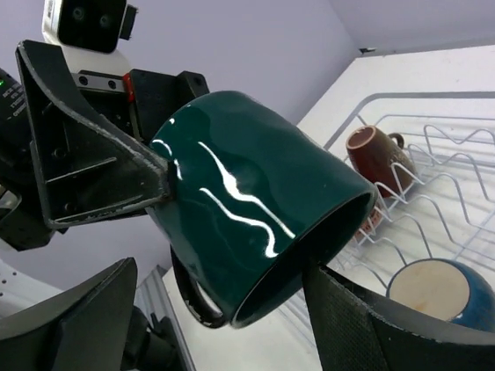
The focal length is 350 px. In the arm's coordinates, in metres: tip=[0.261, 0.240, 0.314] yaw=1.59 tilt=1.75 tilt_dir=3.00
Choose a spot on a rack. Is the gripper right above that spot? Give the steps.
Rack: pixel (440, 217)
Spot straight below the gripper: (217, 258)
Gap right in the image ≈ 0.102 m
Gap up in the image ≈ 0.223 m
Image right, in the arm's axes = (cos(yaw), sin(yaw)) = (cos(1.59), sin(1.59)) = (-0.019, 1.000)
Image up, in the arm's axes = (-sin(yaw), cos(yaw)) = (-1.000, -0.019)
Move = gap right · image right + gap up · image up = 0.102 · (-0.019, 1.000) + 0.223 · (-1.000, -0.019) = (-0.225, 0.098) m
New position = tip + move = (0.261, 0.240) + (-0.225, 0.098) = (0.036, 0.338) m
Distance to move = √((-0.225)² + 0.098²) = 0.245 m
Lined up (within 0.02 m)? 0.245 ≥ 0.02, so no
